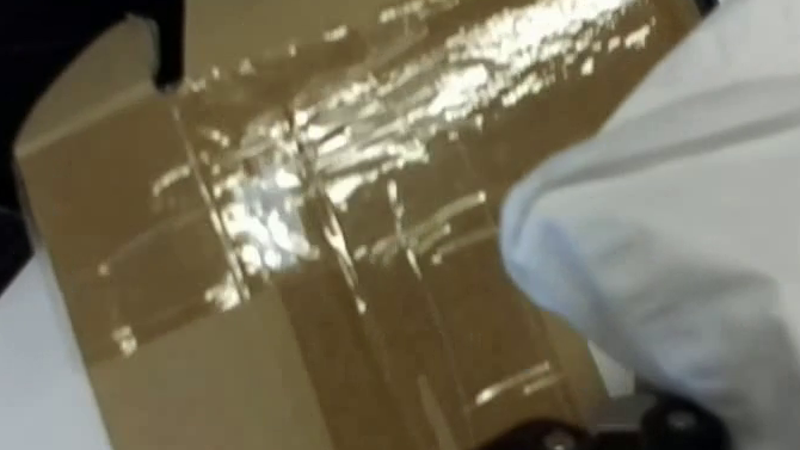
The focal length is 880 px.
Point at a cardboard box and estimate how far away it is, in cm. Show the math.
Position in the image: (332, 284)
Edges: (82, 352), (697, 14)
Apparent size = sqrt((697 - 82)**2 + (352 - 14)**2) = 702 px
Physical size ~ 15.6 cm
Depth = focal length * physical size / apparent size = 880 * 15.6 / 702 = 19.6 cm
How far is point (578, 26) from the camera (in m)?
0.200
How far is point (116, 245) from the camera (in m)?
0.191
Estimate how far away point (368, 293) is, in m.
0.189
